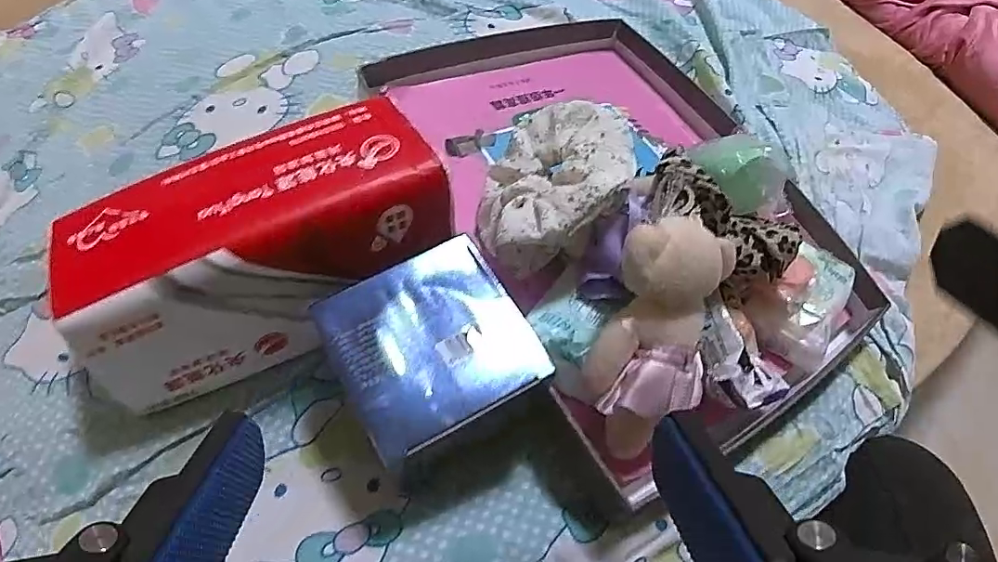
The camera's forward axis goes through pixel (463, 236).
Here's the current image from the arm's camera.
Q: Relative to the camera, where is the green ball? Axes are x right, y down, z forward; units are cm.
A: (14.5, -5.0, 26.8)
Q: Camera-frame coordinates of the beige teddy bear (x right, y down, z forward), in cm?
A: (8.0, 1.5, 21.8)
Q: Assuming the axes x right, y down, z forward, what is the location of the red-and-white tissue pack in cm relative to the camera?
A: (-8.3, -0.7, 20.9)
